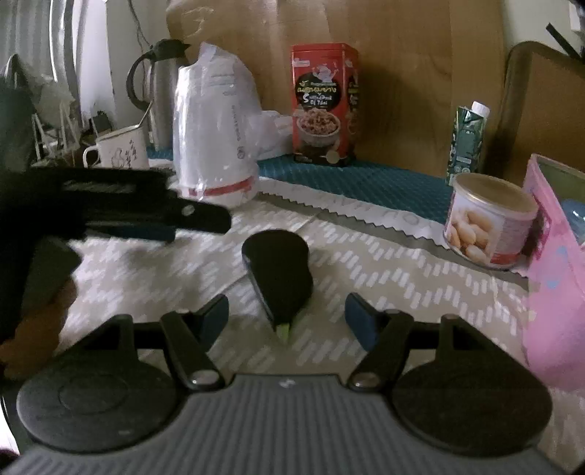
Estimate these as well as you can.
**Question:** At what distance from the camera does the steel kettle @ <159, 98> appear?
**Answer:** 49.8 centimetres.

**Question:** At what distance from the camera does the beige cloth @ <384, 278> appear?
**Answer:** 17.4 centimetres.

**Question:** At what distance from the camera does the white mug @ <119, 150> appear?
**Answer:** 35.4 centimetres.

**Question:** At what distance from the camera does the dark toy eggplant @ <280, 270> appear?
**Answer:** 16.3 centimetres.

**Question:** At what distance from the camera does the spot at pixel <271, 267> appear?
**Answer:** 16.5 centimetres.

